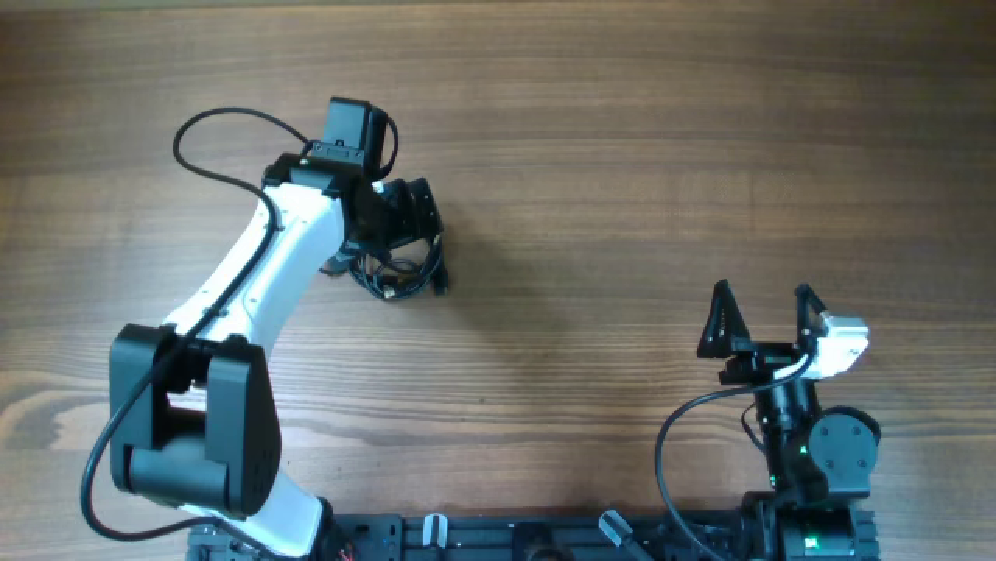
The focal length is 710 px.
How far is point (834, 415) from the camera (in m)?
0.60
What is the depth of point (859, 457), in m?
0.58
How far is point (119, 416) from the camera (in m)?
0.45
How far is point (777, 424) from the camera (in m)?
0.68
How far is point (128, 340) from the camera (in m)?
0.44
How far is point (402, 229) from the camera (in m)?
0.78
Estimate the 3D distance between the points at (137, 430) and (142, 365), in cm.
4.5
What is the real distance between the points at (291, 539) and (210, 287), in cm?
27.2
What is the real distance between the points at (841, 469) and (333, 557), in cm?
49.0
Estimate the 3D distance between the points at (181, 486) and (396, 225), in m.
0.39
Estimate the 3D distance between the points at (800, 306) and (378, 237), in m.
0.45
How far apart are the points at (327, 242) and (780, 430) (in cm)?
44.9
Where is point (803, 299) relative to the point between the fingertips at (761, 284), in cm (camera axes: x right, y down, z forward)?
4.8, 1.7, 1.0
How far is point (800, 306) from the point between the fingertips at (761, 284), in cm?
5.3
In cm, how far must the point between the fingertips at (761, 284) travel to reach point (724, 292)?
5.7
